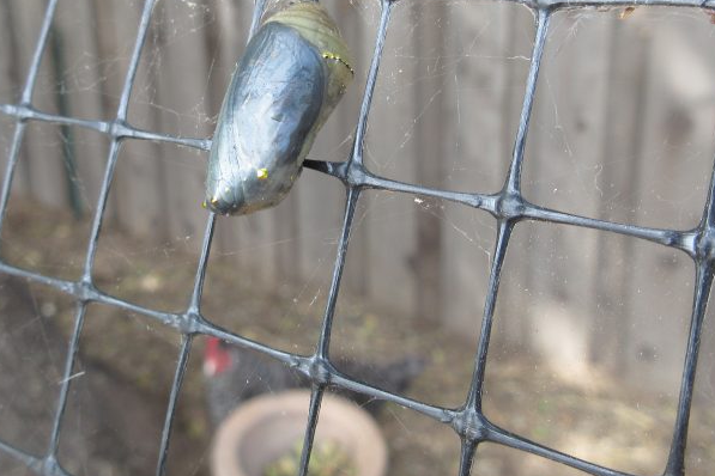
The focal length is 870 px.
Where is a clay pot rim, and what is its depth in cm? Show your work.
Pixel: (328, 427)
Endpoints: (210, 456), (387, 461)
Size in pixels = √((387 − 210)² + (461 − 456)²) = 177 px
Real size ≈ 27.0 cm
Depth = focal length × real size ÷ size in pixels = 870 × 27.0 ÷ 177 = 132.7 cm
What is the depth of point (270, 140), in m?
0.703
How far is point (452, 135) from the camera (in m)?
1.545
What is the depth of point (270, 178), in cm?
70.3
